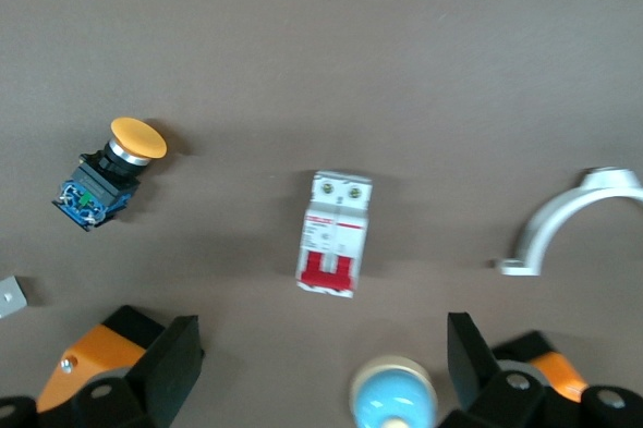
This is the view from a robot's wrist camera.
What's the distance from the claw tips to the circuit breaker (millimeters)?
88 millimeters

